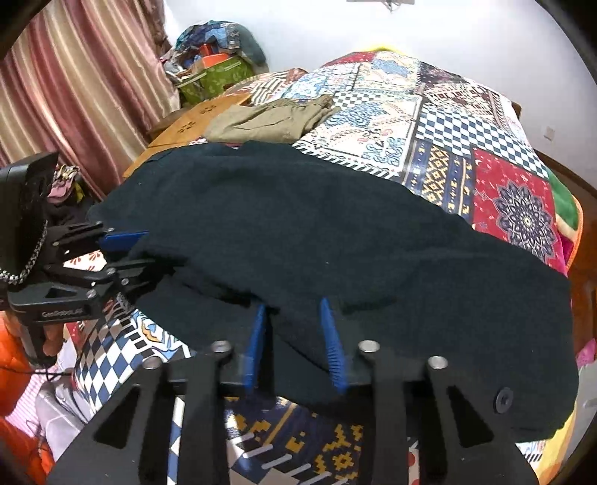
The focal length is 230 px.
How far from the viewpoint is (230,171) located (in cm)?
22.0

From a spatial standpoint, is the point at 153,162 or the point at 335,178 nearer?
the point at 335,178

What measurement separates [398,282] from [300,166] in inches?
5.63

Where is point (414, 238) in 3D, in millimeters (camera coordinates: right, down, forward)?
(94, -7, 161)

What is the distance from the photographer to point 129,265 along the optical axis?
0.459 feet

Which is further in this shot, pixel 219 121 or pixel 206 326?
pixel 219 121

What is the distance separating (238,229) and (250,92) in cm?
96.5

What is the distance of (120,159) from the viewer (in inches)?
46.85

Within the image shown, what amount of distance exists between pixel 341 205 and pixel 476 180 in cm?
19.4

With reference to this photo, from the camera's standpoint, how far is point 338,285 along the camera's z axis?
0.471 feet

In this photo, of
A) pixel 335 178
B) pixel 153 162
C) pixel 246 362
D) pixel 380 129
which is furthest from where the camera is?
pixel 153 162

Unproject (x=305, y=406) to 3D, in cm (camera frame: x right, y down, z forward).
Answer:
(0.6, 7.4, 9.0)

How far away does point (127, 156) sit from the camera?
1227 millimetres

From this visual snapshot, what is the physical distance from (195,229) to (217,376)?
0.14m

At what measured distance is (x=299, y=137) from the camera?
0.31 metres

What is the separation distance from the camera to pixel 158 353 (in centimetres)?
11.1

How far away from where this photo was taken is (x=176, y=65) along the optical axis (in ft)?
4.04
